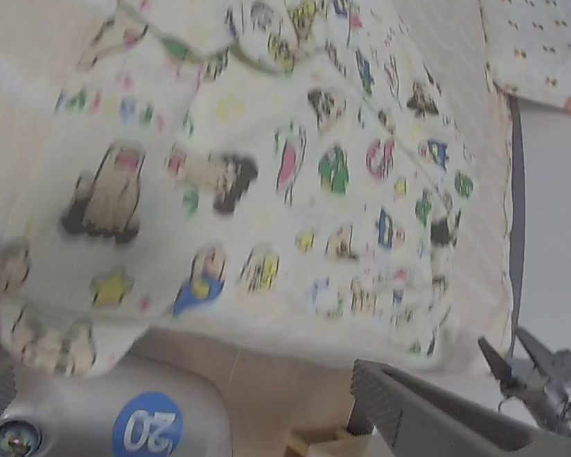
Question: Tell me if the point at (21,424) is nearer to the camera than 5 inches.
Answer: nope

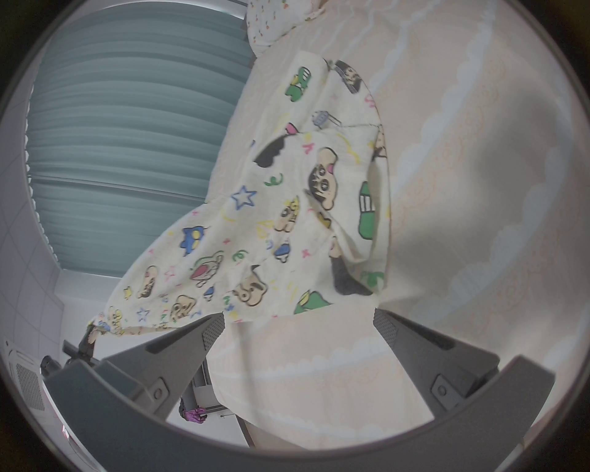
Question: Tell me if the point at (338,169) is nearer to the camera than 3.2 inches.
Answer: nope

